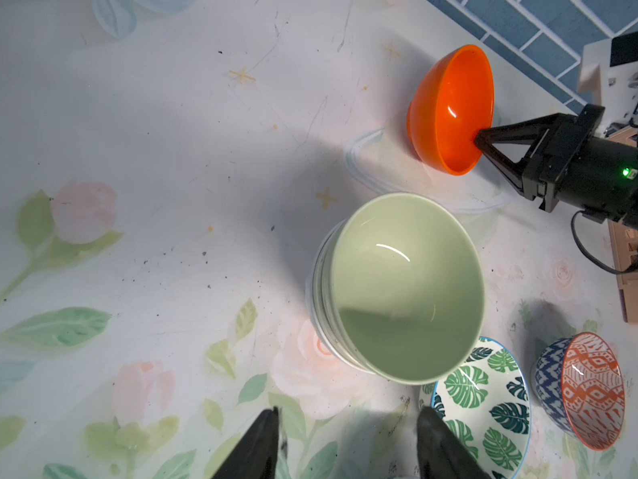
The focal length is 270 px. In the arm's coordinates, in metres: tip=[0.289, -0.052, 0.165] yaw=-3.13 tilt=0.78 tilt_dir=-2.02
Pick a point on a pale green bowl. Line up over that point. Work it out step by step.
Pale green bowl: at (404, 288)
Where the gripper would land: (274, 356)
Offset right in the picture ≈ 0.092 m
Offset up in the picture ≈ 0.052 m
Picture right, in the arm's axes = (cos(yaw), sin(yaw)) = (cos(-3.13), sin(-3.13)) = (-1.000, -0.012)
Picture up, in the arm's axes = (-sin(yaw), cos(yaw)) = (0.012, -1.000)
Move = offset right * picture right + offset up * picture up = 0.092 * (-1.000, -0.012) + 0.052 * (0.012, -1.000) = (-0.091, -0.053) m
Goal = tip + move = (0.289, -0.052) + (-0.091, -0.053) = (0.198, -0.105) m
Distance to move = sqrt((-0.091)^2 + (-0.053)^2) = 0.105 m
Lined up before the move (within 0.02 m)? 0.105 >= 0.02, so no
